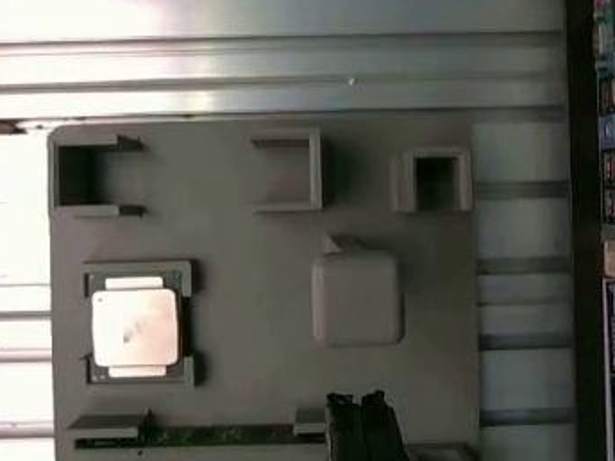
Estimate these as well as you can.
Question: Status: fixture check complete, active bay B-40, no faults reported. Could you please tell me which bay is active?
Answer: The active bay is B-40.

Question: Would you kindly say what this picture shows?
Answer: It shows a grey fixture holding computer parts on a ribbed metal surface, seen from above with a dark gripper at the lower edge.

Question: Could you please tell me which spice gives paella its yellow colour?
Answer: Saffron.

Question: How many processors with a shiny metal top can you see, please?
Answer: There is one processor.

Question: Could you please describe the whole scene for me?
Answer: A grey plate with several raised holders sits on a ribbed metal surface. A computer processor with a shiny metal top rests in one of the holders, and a green circuit board strip is held near the bottom. Dark gripper fingers reach in from the lower edge, and a dark strip with colourful items beyond it runs along the right side.

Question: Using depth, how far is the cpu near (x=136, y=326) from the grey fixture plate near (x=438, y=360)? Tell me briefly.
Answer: roughly 0.153 meters

